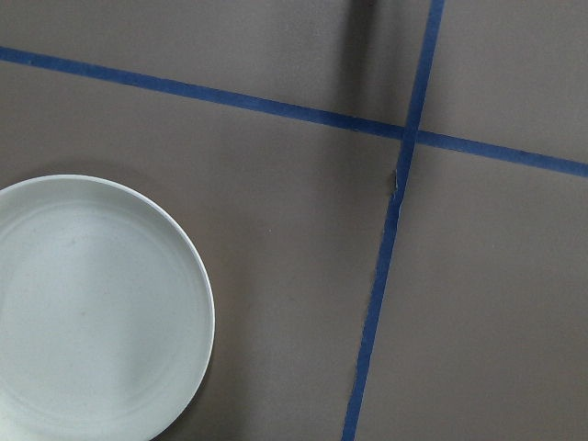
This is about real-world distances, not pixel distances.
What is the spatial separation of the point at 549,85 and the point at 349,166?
162mm

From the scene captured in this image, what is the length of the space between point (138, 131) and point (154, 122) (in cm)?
1.4

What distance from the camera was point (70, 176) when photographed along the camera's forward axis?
0.297 metres

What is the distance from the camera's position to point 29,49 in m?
0.314

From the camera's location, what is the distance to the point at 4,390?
31.5 cm

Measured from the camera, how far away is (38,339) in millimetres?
319

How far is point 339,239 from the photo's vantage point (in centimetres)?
32.2

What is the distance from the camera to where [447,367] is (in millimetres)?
327

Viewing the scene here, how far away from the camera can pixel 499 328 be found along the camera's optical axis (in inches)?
12.85

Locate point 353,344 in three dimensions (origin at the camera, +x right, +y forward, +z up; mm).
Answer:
(45, 326, -96)

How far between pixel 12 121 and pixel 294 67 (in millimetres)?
215

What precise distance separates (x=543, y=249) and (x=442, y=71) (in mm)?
156

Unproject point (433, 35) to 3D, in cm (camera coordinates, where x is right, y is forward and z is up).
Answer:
(10.3, 31.6, 13.7)

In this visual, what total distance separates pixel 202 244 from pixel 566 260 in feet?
0.914

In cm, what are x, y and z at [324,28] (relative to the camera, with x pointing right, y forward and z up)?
(2.2, 31.5, 14.1)

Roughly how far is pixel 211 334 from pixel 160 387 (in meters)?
0.061

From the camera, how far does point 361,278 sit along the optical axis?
1.063 ft

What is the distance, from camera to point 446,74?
31.7 cm
